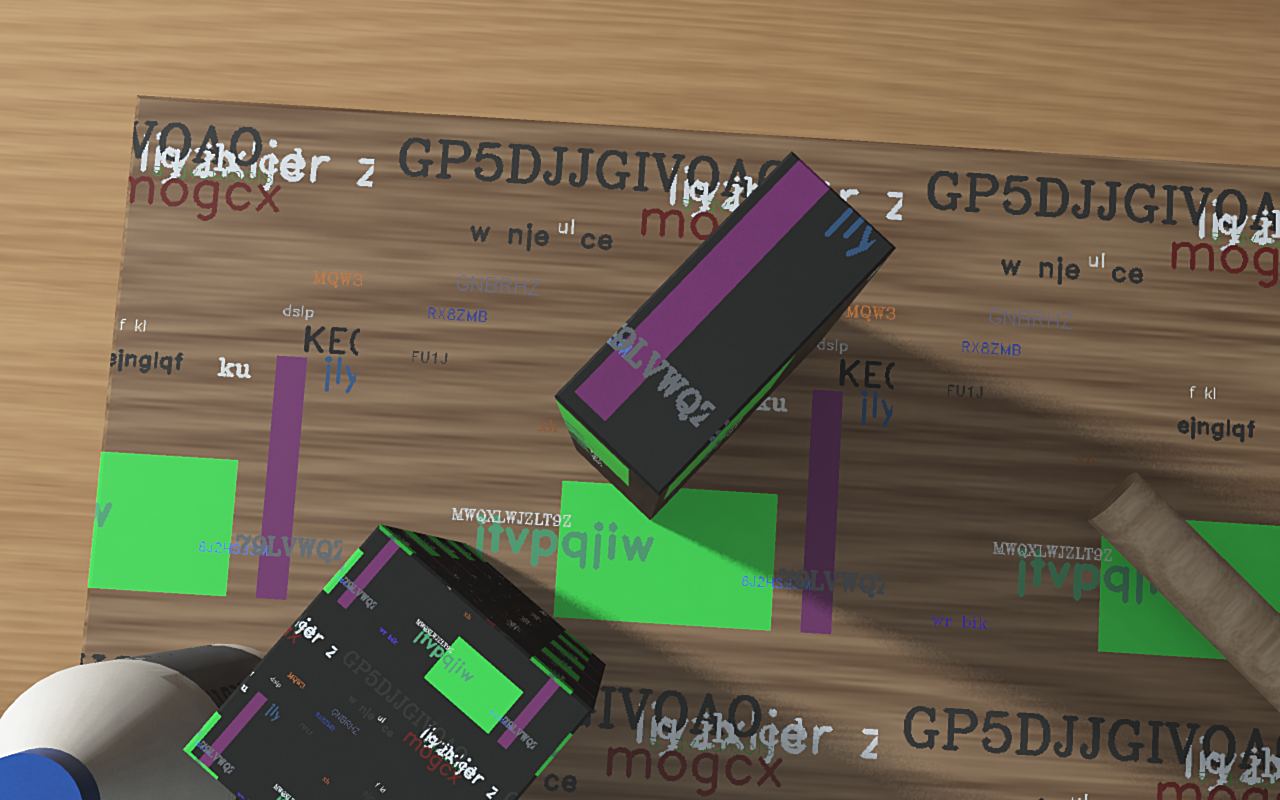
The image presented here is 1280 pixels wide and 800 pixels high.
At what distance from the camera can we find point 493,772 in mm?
378

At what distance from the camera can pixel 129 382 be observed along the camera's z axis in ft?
1.954

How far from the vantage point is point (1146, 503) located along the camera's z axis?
22.37 inches

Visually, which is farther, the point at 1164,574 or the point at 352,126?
the point at 352,126

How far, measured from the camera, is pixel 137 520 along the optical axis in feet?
1.936

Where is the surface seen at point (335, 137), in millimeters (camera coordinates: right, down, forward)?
(-114, -98, 606)

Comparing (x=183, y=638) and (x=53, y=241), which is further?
(x=53, y=241)

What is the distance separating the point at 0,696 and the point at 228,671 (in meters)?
0.823

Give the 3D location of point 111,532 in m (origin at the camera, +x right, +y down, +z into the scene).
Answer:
(-0.193, 0.048, 0.589)

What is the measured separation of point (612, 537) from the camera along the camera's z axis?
590mm

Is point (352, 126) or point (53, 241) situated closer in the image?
point (352, 126)

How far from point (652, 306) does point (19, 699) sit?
20.8cm

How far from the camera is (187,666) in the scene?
48.6cm

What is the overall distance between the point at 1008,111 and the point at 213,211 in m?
0.845

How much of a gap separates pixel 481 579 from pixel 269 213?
19.5cm

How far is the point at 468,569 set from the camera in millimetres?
478

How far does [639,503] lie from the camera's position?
542 mm
